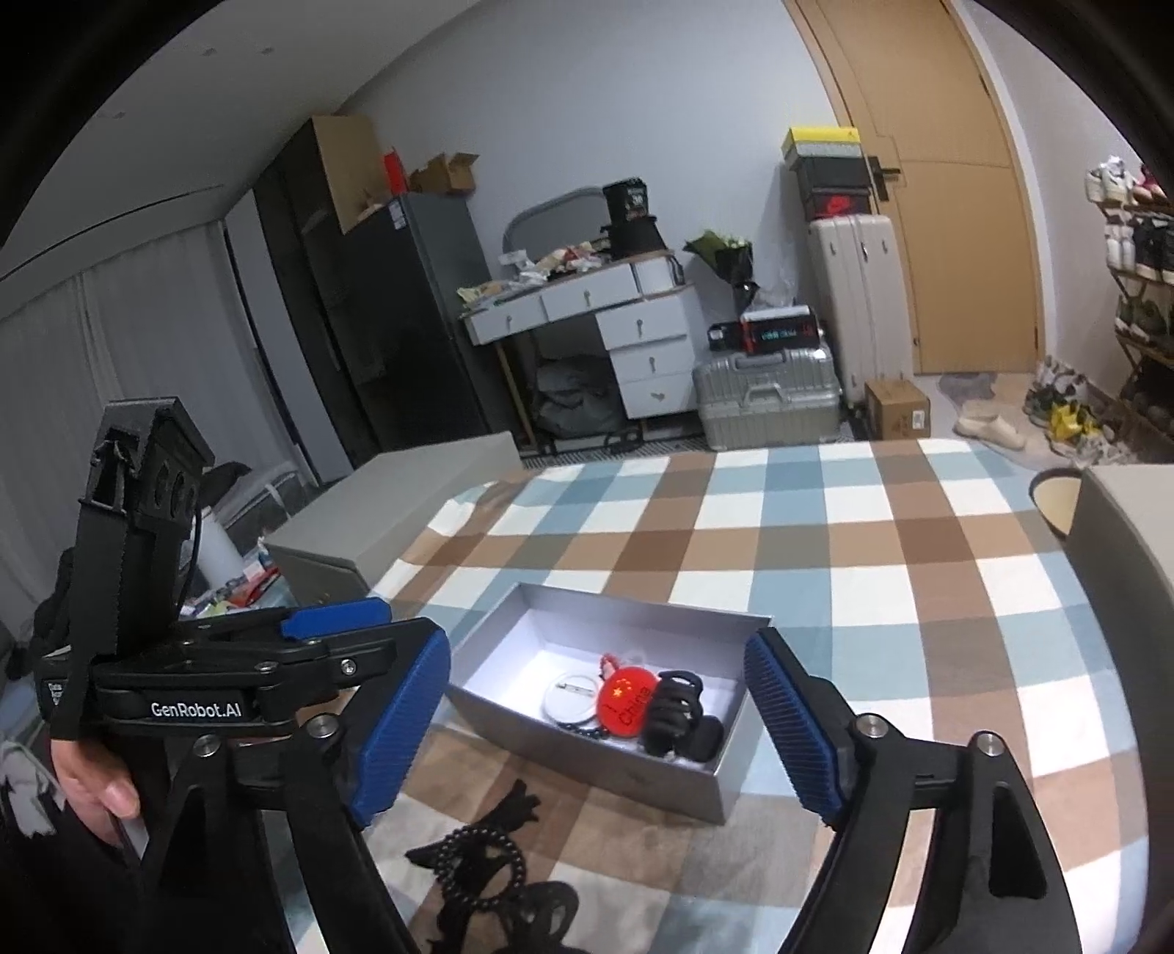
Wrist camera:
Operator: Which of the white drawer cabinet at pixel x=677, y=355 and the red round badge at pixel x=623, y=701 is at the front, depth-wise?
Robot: the red round badge
